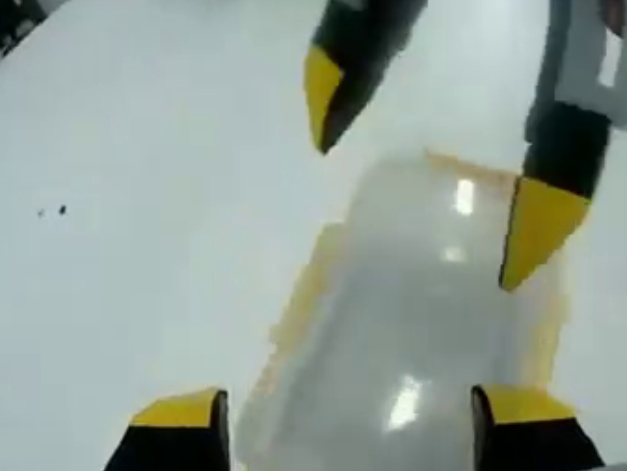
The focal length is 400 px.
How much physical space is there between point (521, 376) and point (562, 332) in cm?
4.0

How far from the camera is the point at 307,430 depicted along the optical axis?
0.671 feet

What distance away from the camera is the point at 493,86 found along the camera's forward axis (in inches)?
12.52

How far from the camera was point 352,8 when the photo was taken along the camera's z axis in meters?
0.113

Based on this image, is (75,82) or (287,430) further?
(75,82)

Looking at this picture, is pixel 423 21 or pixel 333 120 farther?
pixel 423 21

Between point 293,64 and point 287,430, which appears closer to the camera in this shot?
point 287,430

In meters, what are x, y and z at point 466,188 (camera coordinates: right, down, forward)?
(0.109, -0.033, 0.267)

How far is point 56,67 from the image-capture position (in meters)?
0.494

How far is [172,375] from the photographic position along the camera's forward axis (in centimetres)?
23.2

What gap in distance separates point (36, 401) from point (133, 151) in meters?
0.240

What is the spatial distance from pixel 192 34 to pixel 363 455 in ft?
1.603

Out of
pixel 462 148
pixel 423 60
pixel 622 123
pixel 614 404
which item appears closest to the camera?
pixel 622 123

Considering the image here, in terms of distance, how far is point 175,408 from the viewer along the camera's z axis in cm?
9.5

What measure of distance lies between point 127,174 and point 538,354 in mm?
351

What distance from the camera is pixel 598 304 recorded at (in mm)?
206

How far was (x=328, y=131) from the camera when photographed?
0.151 m

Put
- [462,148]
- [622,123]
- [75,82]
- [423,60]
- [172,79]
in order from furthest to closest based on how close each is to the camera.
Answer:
[75,82]
[172,79]
[423,60]
[462,148]
[622,123]

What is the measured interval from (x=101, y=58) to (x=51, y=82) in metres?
0.097

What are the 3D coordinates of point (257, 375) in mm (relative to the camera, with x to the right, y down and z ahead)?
(-34, 83, 225)

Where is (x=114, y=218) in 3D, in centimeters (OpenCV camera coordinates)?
(-16.9, -1.1, 30.4)

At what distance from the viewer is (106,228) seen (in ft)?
0.986

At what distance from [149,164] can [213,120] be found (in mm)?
71
